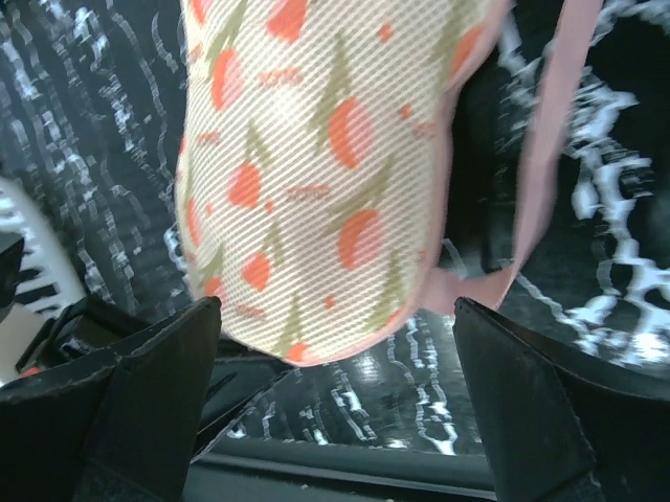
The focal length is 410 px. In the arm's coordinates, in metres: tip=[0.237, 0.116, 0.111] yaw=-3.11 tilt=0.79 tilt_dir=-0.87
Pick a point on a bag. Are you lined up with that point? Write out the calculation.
Bag: pixel (314, 167)
Going straight down, the gripper lands at: (387, 275)
Gap right in the image ≈ -0.037 m
Gap up in the image ≈ 0.047 m
Image right, in the arm's axes = (cos(yaw), sin(yaw)) = (cos(-3.11), sin(-3.11)) = (-1.000, -0.032)
Image up, in the arm's axes = (-sin(yaw), cos(yaw)) = (0.032, -1.000)
Move = gap right · image right + gap up · image up = -0.037 · (-1.000, -0.032) + 0.047 · (0.032, -1.000) = (0.039, -0.046) m
Goal = tip + move = (0.237, 0.116) + (0.039, -0.046) = (0.276, 0.070) m
Length of the move = √(0.039² + (-0.046)²) = 0.060 m
Lined up (within 0.02 m)? 0.060 ≥ 0.02, so no
